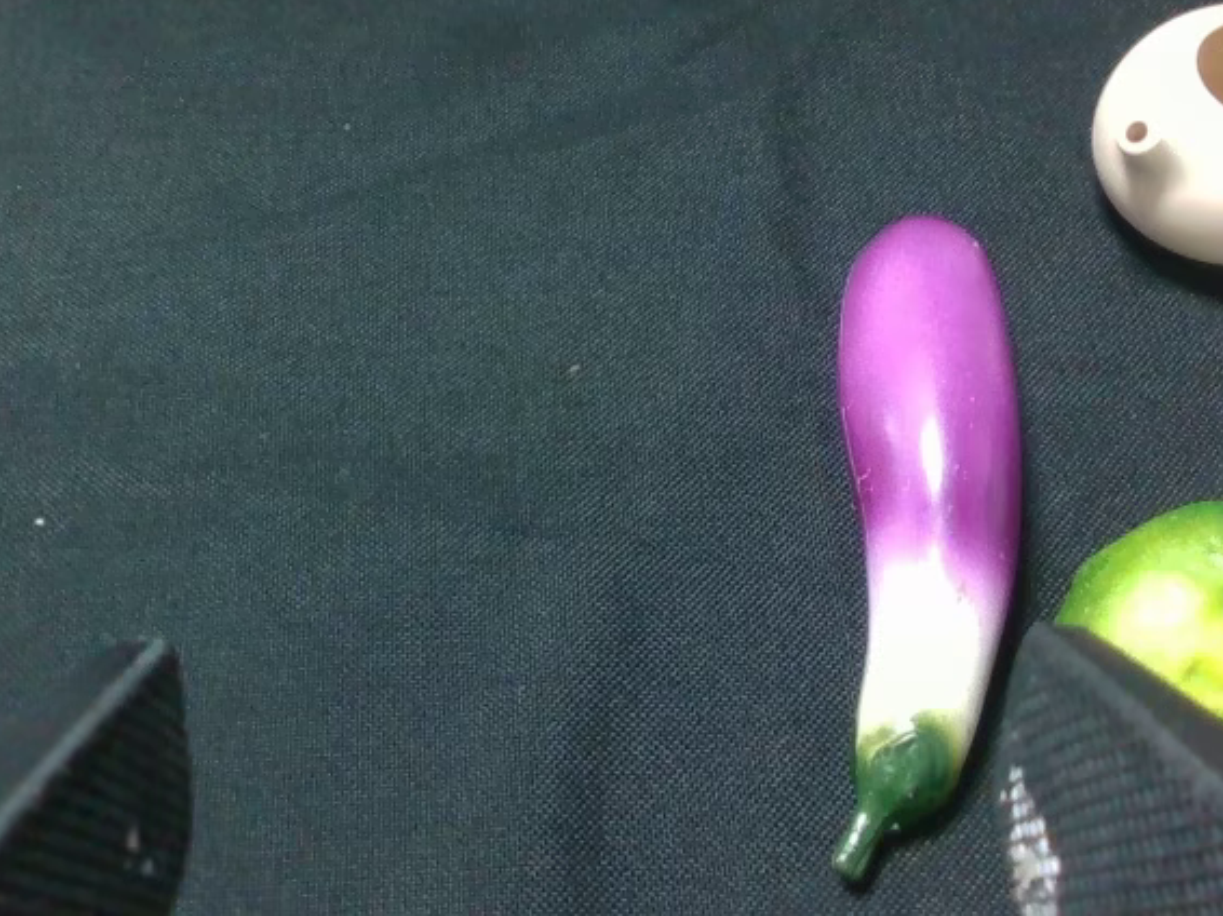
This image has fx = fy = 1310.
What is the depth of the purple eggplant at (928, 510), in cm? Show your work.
Real size ≈ 17.8 cm
Edge pixels: (926, 816), (931, 219)
Size in pixels = √((931 - 926)² + (816 - 219)²) = 597 px
Distance = focal length · real size / size in pixels = 1310 · 17.8 / 597 = 39.1 cm
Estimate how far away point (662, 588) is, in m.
0.381
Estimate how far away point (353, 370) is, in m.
0.423
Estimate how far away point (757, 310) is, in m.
0.432
